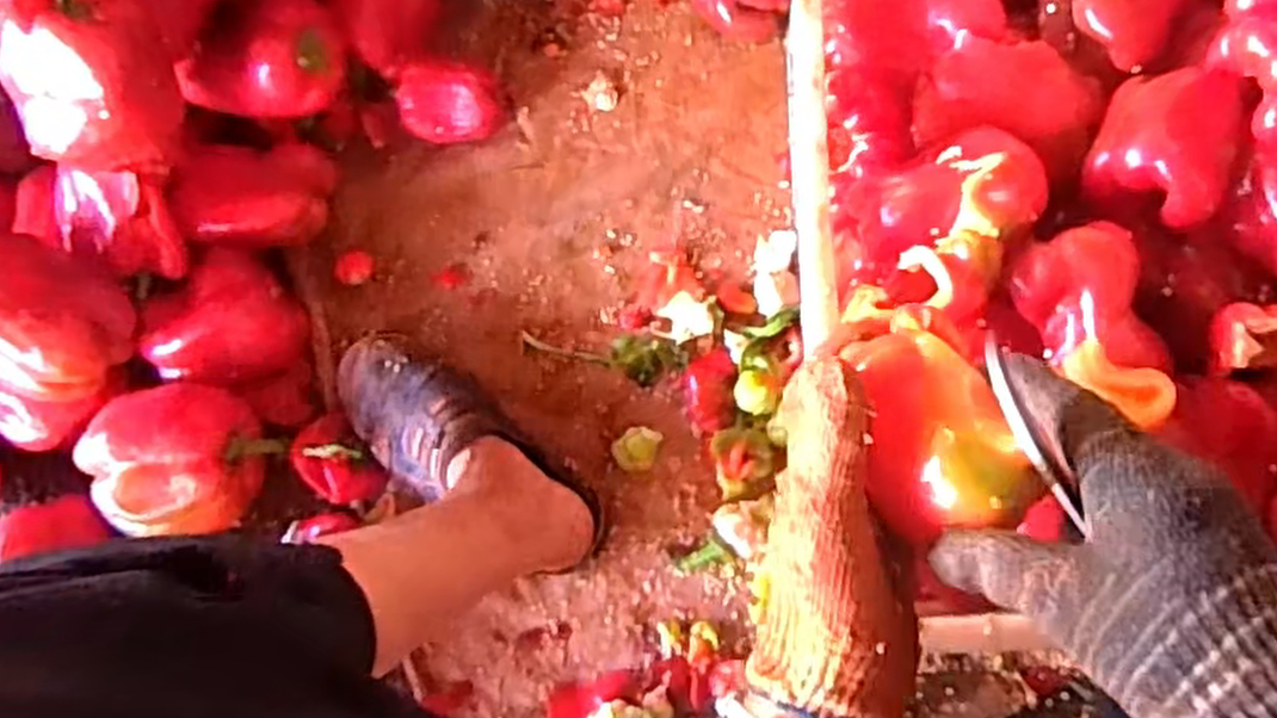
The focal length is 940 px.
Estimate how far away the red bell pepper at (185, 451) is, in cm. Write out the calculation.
Opposite edges: (74, 445), (276, 445)
Actual span ≈ 14.8 cm
Apparent span = 276 − 74 = 202 px
Distance from the camera = focal length × actual span / apparent span = 940 × 14.8 / 202 = 68.9 cm
